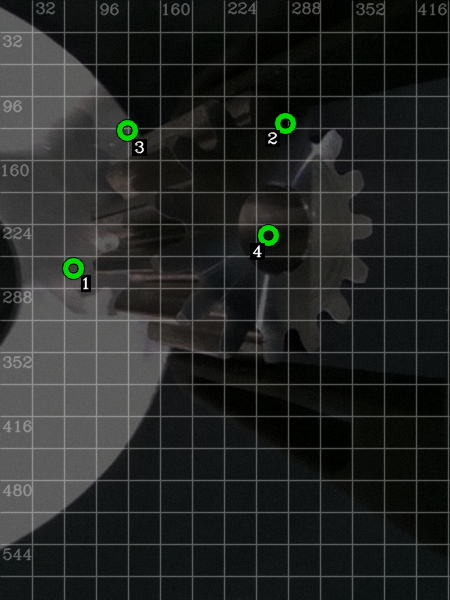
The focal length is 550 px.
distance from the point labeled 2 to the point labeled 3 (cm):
5.8
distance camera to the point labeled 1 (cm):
14.0
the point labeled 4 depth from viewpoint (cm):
10.2
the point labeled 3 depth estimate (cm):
14.6
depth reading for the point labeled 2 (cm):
10.5
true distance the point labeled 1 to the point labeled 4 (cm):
6.1
